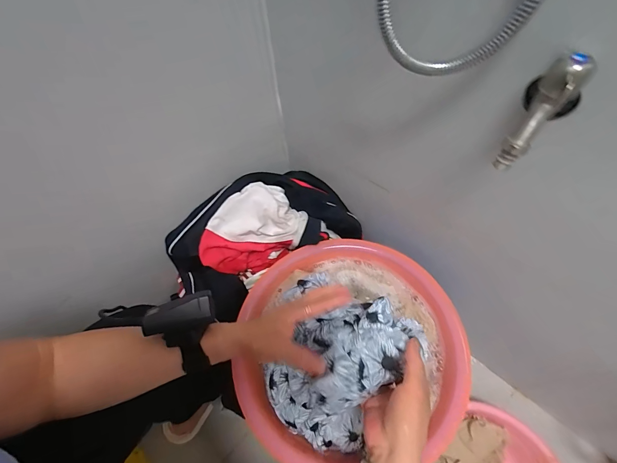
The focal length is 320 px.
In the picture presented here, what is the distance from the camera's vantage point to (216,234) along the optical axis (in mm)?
543

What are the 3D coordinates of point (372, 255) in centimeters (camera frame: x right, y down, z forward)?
(11.3, 4.2, 56.5)

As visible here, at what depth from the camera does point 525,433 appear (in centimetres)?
60.0

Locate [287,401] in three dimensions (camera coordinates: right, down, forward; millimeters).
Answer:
(-29, 241, 454)

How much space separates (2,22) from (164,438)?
731mm

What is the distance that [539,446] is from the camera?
0.583 metres

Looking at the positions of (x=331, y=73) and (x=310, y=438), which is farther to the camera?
(x=331, y=73)

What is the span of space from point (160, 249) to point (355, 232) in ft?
1.217

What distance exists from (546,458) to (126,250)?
84.5 cm

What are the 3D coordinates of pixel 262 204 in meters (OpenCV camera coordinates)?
(-0.077, -0.046, 0.533)

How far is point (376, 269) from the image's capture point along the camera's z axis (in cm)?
56.9

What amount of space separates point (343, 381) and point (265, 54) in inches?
19.66

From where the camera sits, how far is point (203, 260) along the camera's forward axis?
534 mm

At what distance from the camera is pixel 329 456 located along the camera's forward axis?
1.448 ft

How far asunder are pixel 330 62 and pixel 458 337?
1.614 feet

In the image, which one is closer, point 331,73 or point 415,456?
point 415,456

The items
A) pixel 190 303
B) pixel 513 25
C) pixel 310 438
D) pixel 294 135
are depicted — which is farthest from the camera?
pixel 294 135

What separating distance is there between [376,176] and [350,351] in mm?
303

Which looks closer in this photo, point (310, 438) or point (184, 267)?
point (310, 438)

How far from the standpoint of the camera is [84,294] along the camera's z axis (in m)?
0.580

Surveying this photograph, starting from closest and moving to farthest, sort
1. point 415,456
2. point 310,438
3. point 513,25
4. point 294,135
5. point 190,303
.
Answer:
point 513,25 → point 415,456 → point 190,303 → point 310,438 → point 294,135

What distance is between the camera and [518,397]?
702mm

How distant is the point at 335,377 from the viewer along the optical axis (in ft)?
1.131
